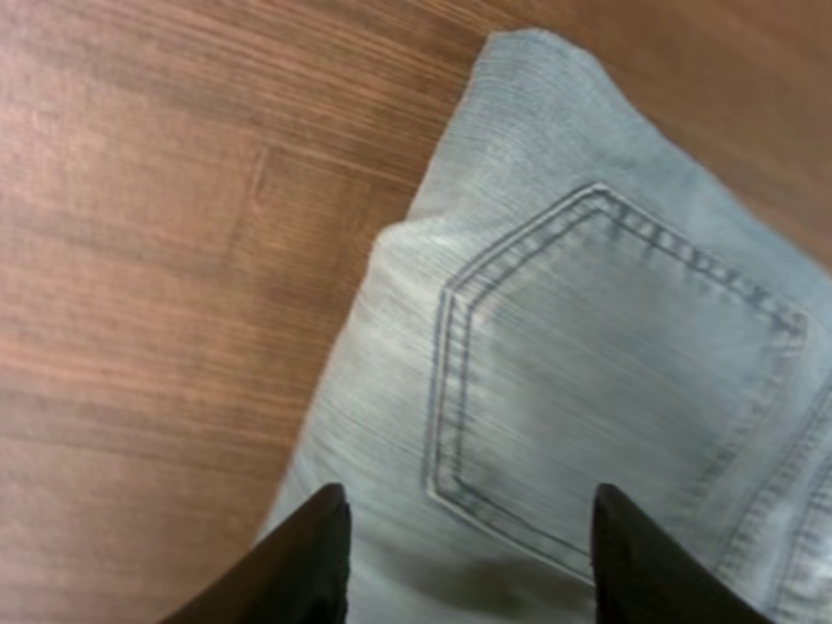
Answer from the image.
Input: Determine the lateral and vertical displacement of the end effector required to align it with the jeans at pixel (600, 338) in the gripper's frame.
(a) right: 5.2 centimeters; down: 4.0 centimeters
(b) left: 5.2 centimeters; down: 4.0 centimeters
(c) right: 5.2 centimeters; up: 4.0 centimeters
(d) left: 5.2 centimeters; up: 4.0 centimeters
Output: (a) right: 5.2 centimeters; down: 4.0 centimeters
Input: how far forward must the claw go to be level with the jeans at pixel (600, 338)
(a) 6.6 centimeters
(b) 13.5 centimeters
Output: (b) 13.5 centimeters
